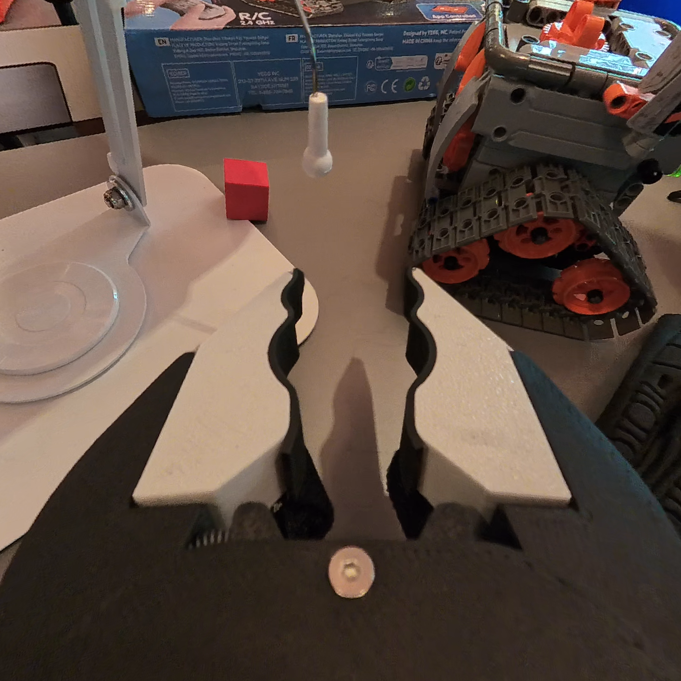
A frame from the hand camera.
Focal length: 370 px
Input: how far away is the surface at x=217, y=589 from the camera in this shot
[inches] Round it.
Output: Estimated at 2 in.
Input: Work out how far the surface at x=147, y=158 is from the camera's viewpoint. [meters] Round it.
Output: Approximately 0.26 m.
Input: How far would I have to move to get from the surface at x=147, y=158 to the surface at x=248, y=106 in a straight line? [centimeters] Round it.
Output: My estimate is 9 cm.
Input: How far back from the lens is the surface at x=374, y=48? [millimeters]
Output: Somewhere near 275 mm.
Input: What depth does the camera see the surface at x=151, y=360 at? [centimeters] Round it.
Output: It's 18 cm away.
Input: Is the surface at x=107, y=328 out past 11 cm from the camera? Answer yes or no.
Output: Yes
